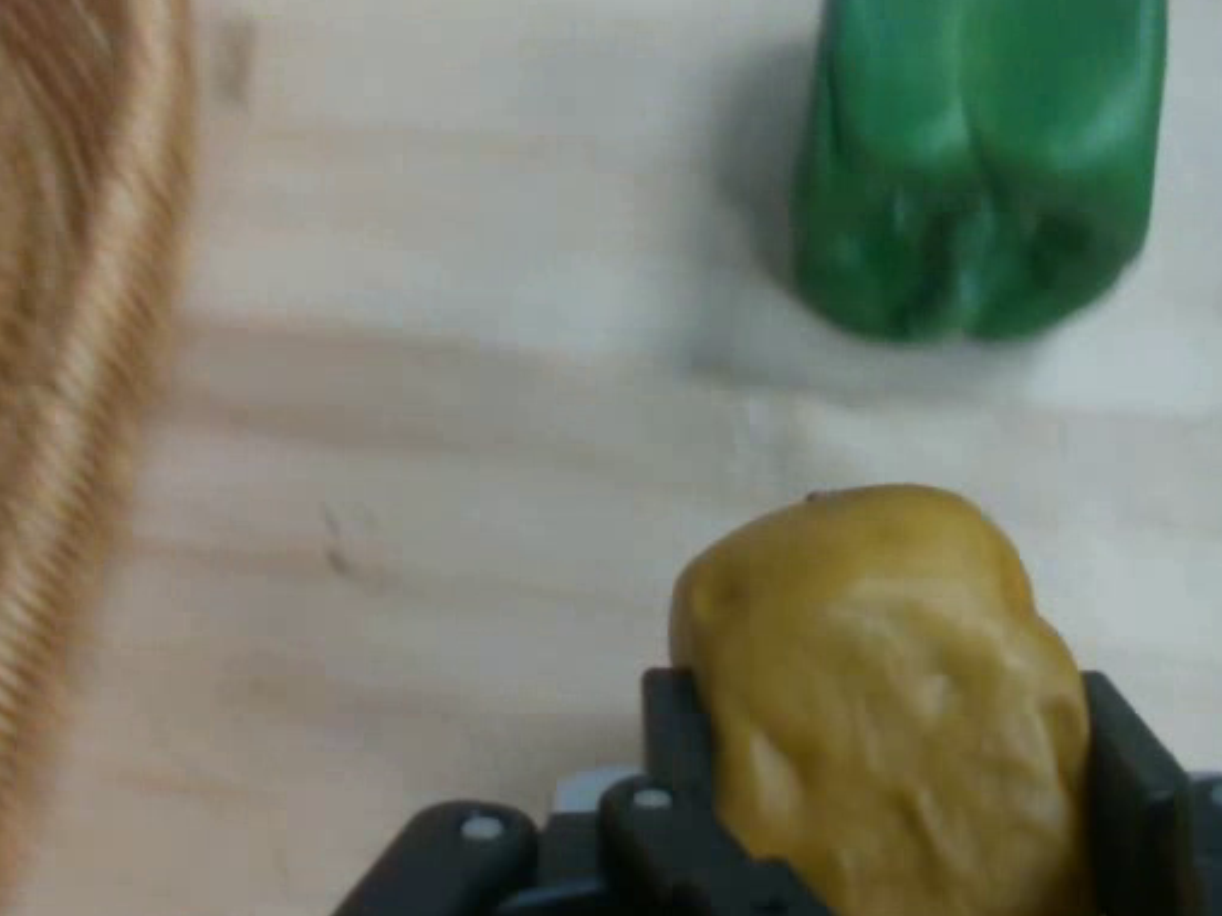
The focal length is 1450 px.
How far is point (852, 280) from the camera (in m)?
0.28
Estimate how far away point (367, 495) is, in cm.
28.8
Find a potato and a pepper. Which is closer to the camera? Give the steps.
Potato: pixel (890, 726), depth: about 15.8 cm
Pepper: pixel (977, 112), depth: about 24.2 cm
Compare the depths: 15.8 < 24.2
Closer to the camera: potato
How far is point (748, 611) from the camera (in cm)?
16.8
